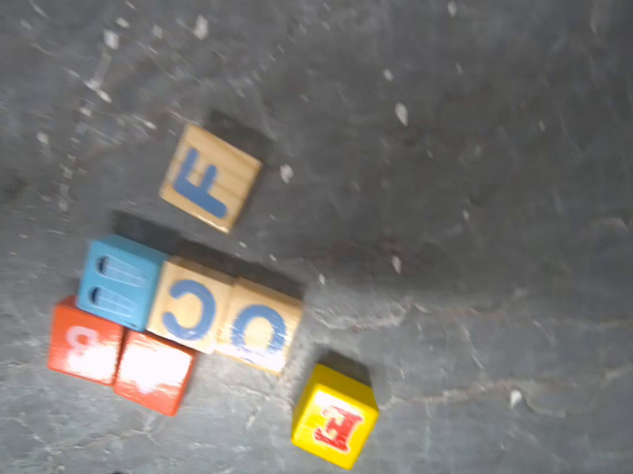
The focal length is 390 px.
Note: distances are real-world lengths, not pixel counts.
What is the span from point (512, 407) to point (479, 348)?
32mm

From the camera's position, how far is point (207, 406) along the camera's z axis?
17.5 centimetres

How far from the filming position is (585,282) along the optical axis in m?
0.172

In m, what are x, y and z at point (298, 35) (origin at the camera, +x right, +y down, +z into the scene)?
(-0.008, -0.073, 0.157)

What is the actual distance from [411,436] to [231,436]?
0.281ft

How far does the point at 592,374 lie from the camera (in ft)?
0.582

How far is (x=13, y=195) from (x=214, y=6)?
0.375ft

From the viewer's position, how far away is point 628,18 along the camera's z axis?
16.1 centimetres

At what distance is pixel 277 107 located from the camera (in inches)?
6.30

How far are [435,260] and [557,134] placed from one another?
0.065m

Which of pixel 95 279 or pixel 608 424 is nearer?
pixel 95 279

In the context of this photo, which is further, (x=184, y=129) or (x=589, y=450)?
(x=589, y=450)

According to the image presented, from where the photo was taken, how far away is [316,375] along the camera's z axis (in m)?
0.164

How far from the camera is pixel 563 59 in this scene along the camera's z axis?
16.2cm

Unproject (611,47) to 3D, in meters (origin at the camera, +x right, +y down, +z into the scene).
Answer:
(0.110, -0.066, 0.162)

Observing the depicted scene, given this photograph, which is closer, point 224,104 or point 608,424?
point 224,104

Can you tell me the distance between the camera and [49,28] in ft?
0.505

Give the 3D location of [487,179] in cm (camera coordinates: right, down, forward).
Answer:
(6.9, -2.1, 16.6)

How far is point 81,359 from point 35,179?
7.6 cm

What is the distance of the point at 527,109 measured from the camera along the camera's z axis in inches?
6.43

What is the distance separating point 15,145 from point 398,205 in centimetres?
16.5
